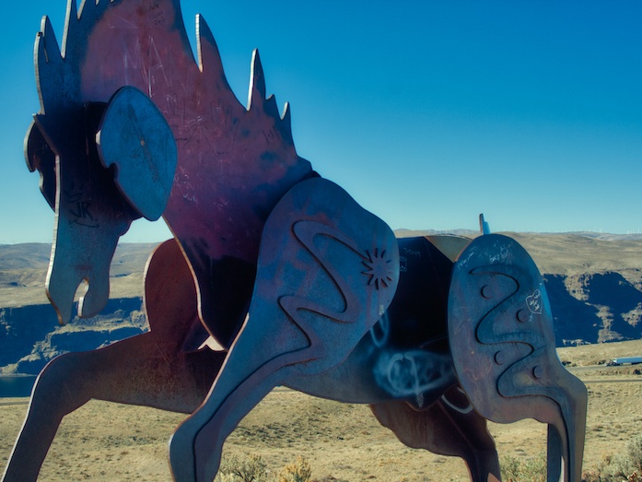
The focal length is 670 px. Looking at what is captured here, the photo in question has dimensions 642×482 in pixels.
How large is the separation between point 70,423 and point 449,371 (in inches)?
668

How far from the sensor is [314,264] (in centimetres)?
459

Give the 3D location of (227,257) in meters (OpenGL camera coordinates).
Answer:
(-0.66, -0.12, -4.64)

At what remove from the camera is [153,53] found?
4138 mm

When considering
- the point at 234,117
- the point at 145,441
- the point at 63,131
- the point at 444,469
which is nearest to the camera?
the point at 63,131

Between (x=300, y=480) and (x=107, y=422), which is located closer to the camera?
(x=300, y=480)

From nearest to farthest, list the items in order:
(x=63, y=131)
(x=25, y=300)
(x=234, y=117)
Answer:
(x=63, y=131) → (x=234, y=117) → (x=25, y=300)

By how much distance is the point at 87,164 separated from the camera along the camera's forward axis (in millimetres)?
3860

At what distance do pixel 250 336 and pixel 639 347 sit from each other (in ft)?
124

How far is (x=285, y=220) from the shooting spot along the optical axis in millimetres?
4567

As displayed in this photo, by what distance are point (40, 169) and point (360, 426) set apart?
55.8 feet

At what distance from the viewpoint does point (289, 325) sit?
436 cm

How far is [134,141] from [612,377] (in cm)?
2756

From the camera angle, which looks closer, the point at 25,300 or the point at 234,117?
the point at 234,117

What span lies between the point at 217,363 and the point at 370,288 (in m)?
1.52

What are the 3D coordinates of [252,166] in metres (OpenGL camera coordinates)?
(-0.49, 0.53, -4.74)

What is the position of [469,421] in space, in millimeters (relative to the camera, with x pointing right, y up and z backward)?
(1439, -1752, -6481)

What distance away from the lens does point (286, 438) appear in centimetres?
1838

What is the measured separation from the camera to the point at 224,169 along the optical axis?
458cm

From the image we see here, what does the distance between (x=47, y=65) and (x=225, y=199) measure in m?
1.48

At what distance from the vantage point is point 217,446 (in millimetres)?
3869

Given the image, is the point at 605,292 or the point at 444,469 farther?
the point at 605,292

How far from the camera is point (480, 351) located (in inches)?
214
